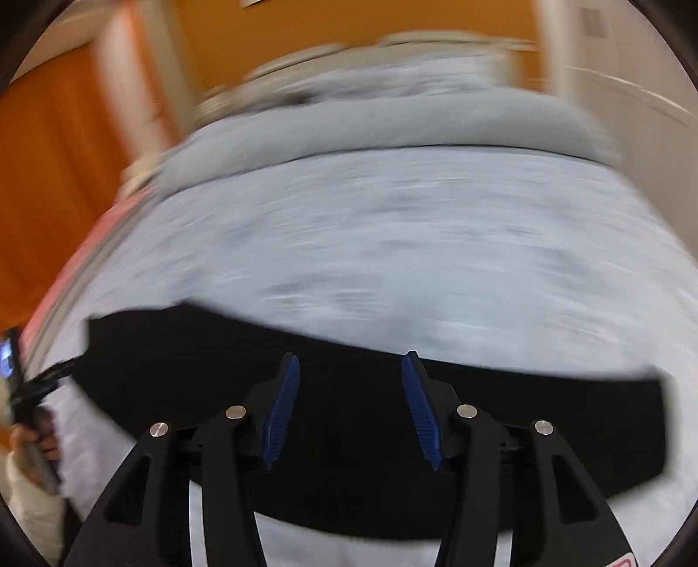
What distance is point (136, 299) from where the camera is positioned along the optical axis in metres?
0.446

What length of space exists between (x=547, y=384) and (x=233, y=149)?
1049mm

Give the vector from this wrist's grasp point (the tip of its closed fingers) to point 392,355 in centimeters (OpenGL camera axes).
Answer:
(3.9, -2.3, -12.5)

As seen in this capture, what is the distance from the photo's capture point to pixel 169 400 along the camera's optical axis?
0.251 m

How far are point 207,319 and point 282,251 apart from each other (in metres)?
0.160

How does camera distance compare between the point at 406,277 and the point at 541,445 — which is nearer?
the point at 541,445

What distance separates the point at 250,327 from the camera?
0.303m

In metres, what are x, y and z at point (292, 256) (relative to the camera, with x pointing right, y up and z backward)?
(-0.088, 0.056, -0.401)

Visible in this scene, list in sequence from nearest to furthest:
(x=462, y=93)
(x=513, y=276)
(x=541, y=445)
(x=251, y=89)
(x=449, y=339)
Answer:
(x=541, y=445) → (x=449, y=339) → (x=513, y=276) → (x=462, y=93) → (x=251, y=89)

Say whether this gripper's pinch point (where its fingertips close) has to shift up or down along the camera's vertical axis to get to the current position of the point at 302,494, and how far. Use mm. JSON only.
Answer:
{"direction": "down", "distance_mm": 126}

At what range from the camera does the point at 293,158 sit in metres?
0.761

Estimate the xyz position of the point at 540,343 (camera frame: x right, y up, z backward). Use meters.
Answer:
(0.190, -0.050, -0.220)

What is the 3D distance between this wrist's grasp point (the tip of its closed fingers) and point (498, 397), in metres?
0.154

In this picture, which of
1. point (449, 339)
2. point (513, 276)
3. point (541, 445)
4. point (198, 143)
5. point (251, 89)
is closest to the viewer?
point (541, 445)

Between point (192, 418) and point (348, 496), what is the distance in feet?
0.596

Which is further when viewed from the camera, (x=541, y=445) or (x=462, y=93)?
(x=462, y=93)

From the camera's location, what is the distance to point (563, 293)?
0.814 feet

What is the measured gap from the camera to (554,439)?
0.177 feet

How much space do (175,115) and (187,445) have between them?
227.7 cm

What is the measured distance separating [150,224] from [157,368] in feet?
2.509

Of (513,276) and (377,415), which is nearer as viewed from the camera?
(377,415)

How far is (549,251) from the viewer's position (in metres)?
0.296

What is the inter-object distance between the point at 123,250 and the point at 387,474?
1015 millimetres

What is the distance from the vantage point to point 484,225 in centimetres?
35.9

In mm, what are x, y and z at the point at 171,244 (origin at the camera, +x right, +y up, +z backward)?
(-458, 126, -573)

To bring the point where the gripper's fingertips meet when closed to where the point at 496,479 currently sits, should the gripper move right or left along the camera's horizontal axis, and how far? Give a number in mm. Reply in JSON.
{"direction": "right", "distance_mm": 34}

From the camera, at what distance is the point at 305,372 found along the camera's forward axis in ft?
0.824
